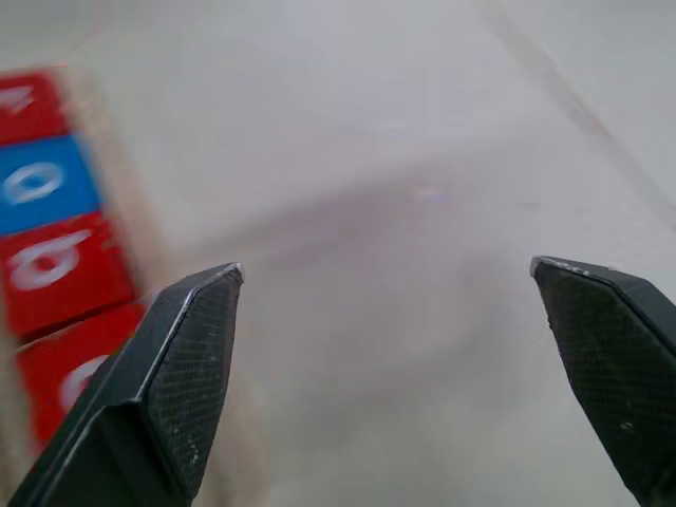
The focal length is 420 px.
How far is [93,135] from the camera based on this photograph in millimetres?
137

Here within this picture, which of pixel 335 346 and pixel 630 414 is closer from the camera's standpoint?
pixel 630 414

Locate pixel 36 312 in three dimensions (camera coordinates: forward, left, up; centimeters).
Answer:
(10.3, 7.4, -1.5)

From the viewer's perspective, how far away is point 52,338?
0.10m

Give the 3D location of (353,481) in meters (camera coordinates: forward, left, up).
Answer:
(0.105, -0.005, -0.058)

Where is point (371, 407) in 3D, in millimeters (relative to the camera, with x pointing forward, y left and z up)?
(114, -11, -42)

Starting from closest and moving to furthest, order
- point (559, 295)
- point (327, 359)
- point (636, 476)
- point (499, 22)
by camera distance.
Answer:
1. point (636, 476)
2. point (559, 295)
3. point (327, 359)
4. point (499, 22)

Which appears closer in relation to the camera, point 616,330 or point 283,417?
point 616,330

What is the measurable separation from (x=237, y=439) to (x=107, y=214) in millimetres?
73

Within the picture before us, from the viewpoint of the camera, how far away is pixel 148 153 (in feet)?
0.46

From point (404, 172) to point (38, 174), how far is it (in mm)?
117

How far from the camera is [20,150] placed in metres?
0.12

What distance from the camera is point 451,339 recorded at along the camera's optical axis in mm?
121

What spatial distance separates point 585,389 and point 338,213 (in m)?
0.09

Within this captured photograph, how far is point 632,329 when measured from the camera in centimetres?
6.7

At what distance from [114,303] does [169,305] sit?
0.05m

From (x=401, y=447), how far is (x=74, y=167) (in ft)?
0.41

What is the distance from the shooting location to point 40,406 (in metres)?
0.10

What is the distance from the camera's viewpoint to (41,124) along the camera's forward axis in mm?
129

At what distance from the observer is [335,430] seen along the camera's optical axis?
0.11 m

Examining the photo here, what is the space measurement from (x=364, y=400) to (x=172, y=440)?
0.208ft

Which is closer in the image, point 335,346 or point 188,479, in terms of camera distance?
point 188,479

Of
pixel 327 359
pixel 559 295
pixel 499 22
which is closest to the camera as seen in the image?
pixel 559 295
